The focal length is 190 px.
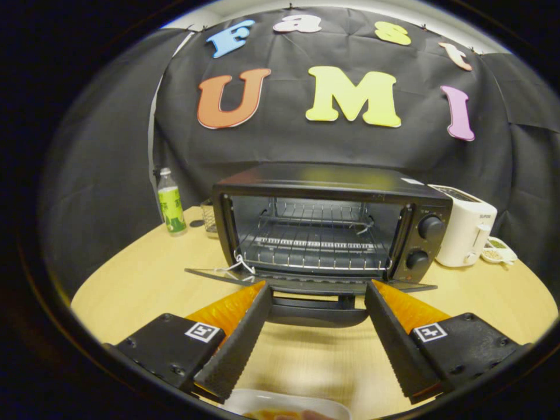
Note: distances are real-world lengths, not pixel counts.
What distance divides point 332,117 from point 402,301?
638 mm

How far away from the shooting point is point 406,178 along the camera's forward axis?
278 mm

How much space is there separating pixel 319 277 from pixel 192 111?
81.4cm

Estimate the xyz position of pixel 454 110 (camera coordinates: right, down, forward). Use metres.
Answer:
(0.653, -0.488, 0.410)

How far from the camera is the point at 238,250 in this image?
0.300 meters

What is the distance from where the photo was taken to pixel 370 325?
188 mm

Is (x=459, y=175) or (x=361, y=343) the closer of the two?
(x=361, y=343)

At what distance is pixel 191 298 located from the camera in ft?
0.857

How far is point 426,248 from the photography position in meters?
0.200

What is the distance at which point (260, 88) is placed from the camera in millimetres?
572

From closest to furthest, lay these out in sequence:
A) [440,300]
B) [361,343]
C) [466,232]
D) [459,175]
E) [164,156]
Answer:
[361,343] → [440,300] → [466,232] → [459,175] → [164,156]

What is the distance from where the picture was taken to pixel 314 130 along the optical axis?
57.8 cm

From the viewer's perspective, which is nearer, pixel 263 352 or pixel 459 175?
pixel 263 352

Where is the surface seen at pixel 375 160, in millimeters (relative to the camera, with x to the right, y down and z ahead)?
(306, -195, 554)

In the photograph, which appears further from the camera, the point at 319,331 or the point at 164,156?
the point at 164,156

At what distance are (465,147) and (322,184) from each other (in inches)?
30.17

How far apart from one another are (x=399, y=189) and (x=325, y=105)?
519mm

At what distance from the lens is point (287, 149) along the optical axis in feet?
1.979

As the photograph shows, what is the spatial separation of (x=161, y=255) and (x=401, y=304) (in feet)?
1.571

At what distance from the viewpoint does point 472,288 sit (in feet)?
0.608

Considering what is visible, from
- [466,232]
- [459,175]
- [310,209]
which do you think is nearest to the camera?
[466,232]

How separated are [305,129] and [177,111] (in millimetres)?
573

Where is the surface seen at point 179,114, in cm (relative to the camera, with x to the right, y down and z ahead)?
(-45.9, -46.3, 63.1)
